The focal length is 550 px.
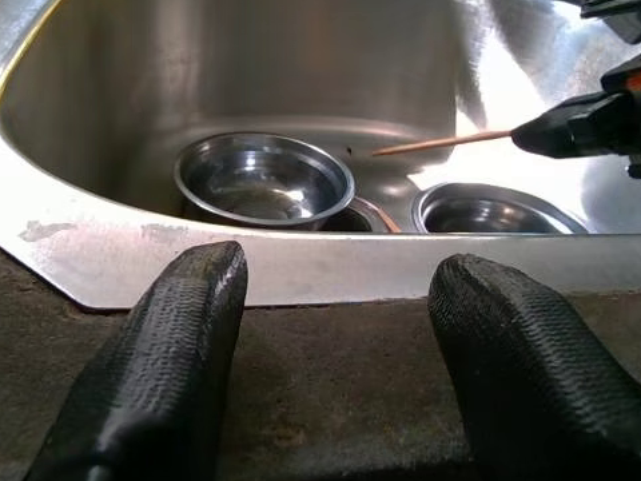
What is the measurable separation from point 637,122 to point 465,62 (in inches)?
12.86

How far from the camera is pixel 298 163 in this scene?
535 millimetres

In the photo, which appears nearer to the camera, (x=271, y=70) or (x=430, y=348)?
(x=430, y=348)

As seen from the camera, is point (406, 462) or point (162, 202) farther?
point (162, 202)

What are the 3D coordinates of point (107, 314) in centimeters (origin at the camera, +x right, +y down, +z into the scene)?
(-4.0, 1.4, 10.2)

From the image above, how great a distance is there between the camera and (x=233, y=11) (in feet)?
1.69

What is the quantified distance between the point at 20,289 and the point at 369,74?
1.758 feet

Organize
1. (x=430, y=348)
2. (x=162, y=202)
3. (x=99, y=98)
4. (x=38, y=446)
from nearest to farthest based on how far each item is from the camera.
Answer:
(x=38, y=446) < (x=430, y=348) < (x=99, y=98) < (x=162, y=202)

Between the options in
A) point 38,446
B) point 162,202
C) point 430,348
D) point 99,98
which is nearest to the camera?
point 38,446

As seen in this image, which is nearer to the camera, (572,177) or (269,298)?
(269,298)

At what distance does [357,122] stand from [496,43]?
0.17m

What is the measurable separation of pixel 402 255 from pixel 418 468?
0.06m

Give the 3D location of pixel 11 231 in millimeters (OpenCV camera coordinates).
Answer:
(-68, -2, 117)

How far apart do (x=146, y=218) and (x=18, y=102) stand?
0.387ft

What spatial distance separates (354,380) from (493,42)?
0.54m

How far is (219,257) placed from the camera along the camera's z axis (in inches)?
3.92

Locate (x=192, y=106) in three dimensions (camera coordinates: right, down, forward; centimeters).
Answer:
(-12.8, -13.4, 53.3)

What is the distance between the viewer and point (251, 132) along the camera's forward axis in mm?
540

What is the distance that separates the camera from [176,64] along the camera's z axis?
500mm

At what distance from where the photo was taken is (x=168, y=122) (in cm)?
51.2

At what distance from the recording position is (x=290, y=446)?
3.41 inches

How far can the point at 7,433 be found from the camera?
0.08 meters

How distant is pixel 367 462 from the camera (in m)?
0.09
